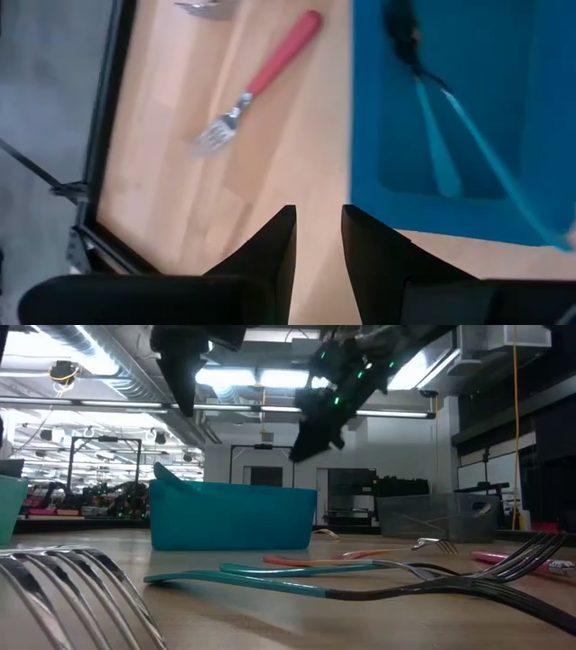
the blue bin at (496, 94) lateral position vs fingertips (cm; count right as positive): 14.6
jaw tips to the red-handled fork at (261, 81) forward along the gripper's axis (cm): 20.5
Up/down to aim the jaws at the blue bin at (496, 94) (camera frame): up
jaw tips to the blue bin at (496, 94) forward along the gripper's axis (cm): 12.8
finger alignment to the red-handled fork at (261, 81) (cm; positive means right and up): -4.0, 3.5
